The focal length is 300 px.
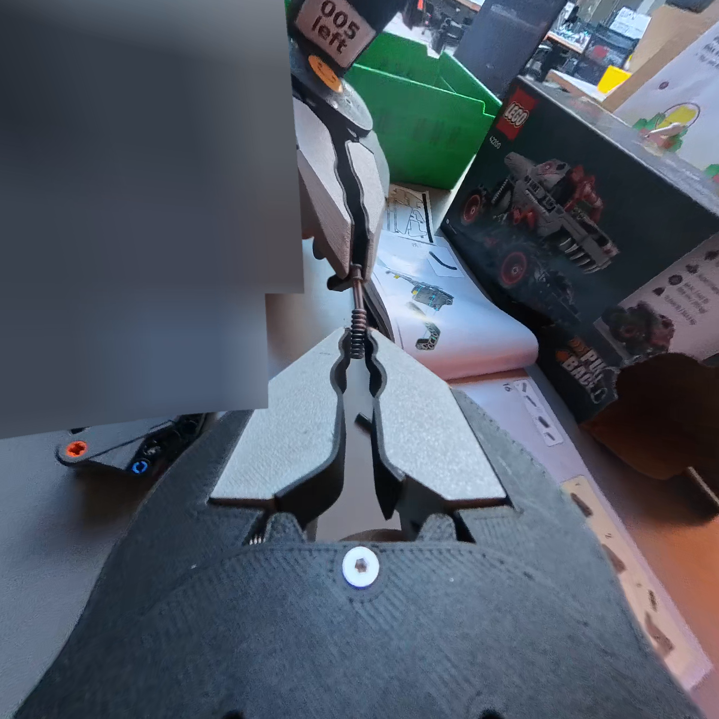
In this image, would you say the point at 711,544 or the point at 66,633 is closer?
the point at 66,633

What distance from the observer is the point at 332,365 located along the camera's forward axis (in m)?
0.106

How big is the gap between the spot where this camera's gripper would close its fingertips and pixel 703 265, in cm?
20.0

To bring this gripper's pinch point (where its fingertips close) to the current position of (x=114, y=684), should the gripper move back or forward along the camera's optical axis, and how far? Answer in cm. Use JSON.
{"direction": "back", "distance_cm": 11.5}

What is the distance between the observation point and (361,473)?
0.586 feet

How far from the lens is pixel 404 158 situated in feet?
1.228

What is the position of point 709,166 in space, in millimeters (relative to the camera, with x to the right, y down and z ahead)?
(310, -172, 268)

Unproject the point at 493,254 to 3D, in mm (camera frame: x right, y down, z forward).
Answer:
(133, -104, 300)

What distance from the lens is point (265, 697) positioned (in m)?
0.038

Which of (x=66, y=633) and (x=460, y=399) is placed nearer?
(x=460, y=399)

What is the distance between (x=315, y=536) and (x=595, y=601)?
0.132 m

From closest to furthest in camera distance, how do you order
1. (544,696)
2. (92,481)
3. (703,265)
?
(544,696) → (92,481) → (703,265)

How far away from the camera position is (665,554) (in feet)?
0.654

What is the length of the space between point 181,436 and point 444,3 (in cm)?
439.5

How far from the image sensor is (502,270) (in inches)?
11.47

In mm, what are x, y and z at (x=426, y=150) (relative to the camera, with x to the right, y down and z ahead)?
(83, -257, 371)

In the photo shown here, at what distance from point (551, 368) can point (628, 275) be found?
88 millimetres

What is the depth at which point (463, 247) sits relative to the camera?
13.12 inches

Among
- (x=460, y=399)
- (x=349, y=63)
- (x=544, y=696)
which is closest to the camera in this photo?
(x=544, y=696)

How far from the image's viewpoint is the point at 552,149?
0.772 feet

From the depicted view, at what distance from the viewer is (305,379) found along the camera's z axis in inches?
3.91

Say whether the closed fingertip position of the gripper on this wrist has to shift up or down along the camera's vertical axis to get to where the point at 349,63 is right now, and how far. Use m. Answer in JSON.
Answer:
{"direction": "up", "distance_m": 0.183}

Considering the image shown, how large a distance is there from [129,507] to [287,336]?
0.128 metres

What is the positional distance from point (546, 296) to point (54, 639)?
34.7cm

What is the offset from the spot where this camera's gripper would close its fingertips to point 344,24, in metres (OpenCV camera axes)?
(-0.009, -0.184, 0.026)

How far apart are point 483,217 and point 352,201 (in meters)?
0.191

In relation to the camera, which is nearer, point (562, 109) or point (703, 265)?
point (703, 265)
